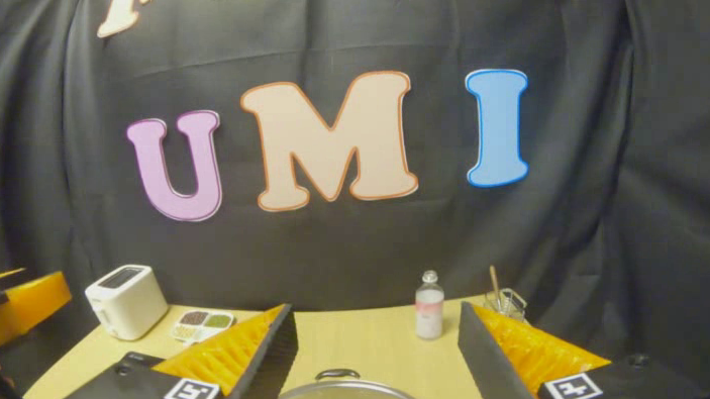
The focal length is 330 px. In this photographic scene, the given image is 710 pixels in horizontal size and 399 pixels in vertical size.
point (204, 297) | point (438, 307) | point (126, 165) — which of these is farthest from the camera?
point (204, 297)

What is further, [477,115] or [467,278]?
[467,278]

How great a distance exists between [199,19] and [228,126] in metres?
0.340

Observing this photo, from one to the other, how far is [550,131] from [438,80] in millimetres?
337

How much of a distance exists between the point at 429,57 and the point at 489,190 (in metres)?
0.396

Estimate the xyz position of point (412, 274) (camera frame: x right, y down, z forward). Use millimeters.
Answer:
(145, 220, 805)

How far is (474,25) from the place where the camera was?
64.2cm

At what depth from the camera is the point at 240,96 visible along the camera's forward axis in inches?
27.26

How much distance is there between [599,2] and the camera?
578 millimetres

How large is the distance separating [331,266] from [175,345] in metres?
0.482

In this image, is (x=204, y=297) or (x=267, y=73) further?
(x=204, y=297)

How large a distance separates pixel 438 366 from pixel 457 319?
183 millimetres

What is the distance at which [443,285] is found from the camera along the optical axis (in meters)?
0.818

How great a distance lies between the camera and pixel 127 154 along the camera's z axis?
72.3 cm

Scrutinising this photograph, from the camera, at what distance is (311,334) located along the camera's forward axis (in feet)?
2.372

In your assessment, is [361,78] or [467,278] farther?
[467,278]

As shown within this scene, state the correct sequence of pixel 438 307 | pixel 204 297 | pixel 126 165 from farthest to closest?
pixel 204 297 > pixel 126 165 > pixel 438 307

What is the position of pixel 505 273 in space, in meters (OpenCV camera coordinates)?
(0.405, 0.235, 0.798)

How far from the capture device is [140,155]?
723 millimetres

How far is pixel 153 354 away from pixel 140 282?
0.225 meters

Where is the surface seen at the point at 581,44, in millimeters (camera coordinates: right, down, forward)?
(623, -478, 640)

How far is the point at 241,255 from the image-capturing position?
2.605ft

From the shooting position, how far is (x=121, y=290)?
0.632 metres
